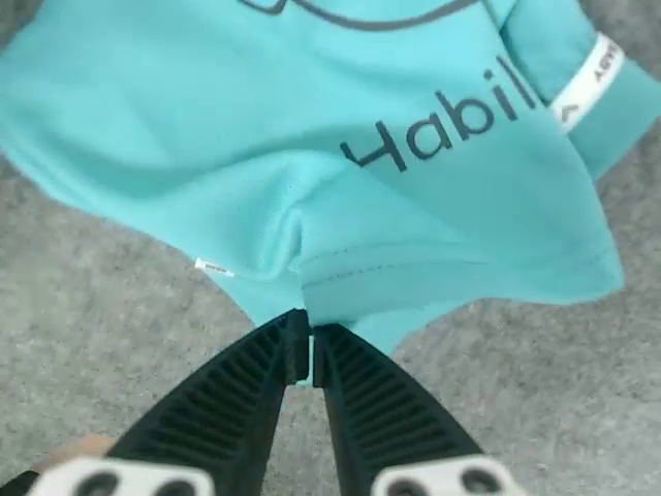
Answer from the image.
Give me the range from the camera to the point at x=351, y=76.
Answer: 14.3 cm.
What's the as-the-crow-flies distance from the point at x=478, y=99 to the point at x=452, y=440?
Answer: 9.9 cm.
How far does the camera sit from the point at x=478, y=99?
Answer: 14.0 cm.
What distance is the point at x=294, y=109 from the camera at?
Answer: 14.6 cm.
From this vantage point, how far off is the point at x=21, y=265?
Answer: 19.3 cm.
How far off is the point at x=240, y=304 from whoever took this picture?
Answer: 17.8 cm.
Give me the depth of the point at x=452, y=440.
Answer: 8.6 cm.
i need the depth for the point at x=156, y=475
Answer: 7.4 cm.
